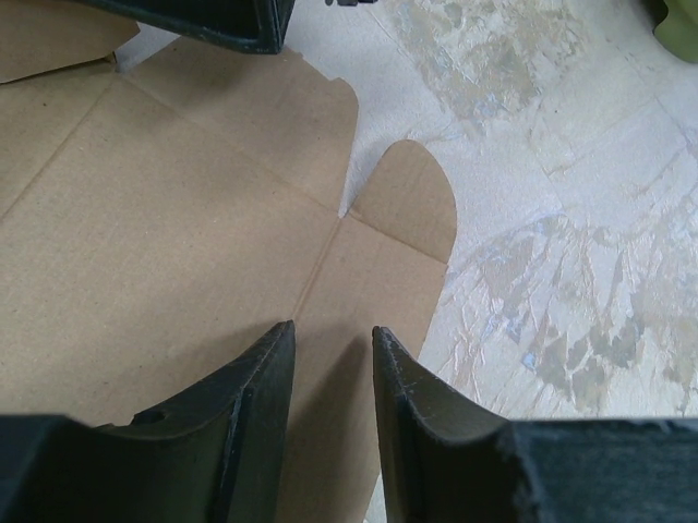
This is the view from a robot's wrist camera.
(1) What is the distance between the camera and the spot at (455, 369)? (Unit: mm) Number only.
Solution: 180
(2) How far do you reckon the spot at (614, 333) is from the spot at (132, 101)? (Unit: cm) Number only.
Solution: 24.8
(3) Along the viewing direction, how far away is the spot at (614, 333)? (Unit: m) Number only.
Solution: 0.225
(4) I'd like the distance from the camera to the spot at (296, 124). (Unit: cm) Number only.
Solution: 17.0
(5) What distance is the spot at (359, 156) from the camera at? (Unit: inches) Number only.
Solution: 7.1
